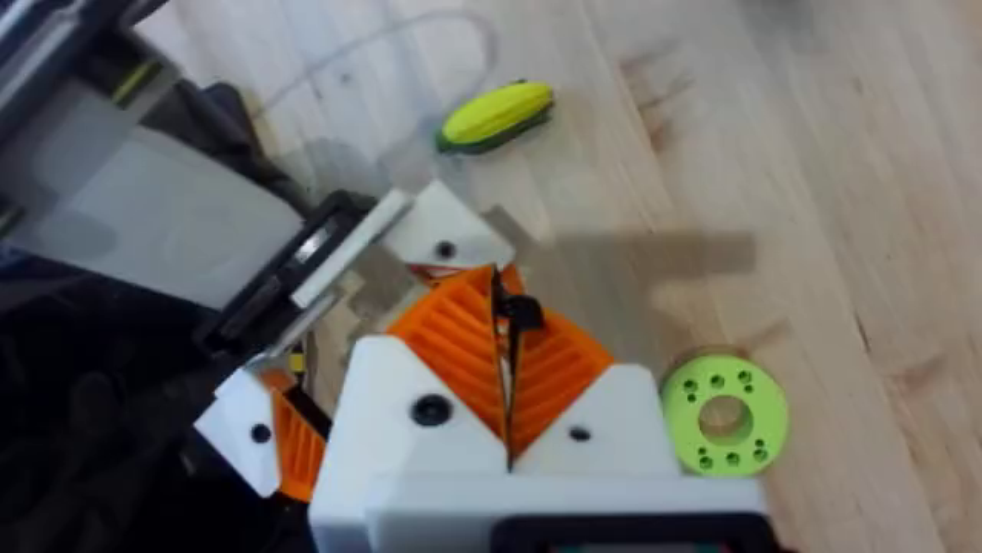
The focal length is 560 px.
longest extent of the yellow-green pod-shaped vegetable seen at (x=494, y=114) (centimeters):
9.3
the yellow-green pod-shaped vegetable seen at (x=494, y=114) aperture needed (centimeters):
3.9
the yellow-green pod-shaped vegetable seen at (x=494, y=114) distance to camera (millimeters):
401
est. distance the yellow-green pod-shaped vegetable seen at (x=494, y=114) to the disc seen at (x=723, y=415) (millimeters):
279
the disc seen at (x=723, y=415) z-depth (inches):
16.5
